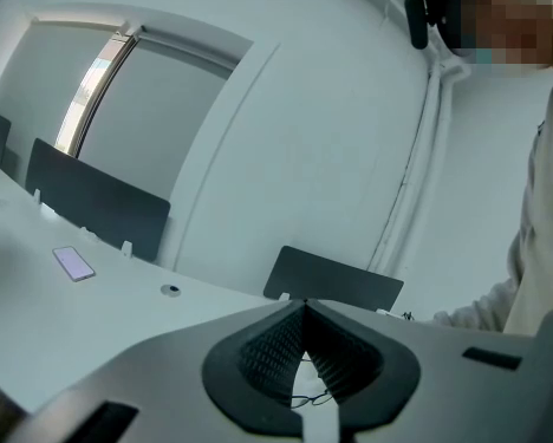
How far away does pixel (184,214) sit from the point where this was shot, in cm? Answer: 67.9 cm
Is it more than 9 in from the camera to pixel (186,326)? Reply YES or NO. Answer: YES
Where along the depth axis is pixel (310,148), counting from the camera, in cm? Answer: 76.9 cm
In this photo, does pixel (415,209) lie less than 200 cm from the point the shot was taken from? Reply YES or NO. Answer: YES
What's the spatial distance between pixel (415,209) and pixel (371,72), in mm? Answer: 947 mm
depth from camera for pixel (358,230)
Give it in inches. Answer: 35.7 in
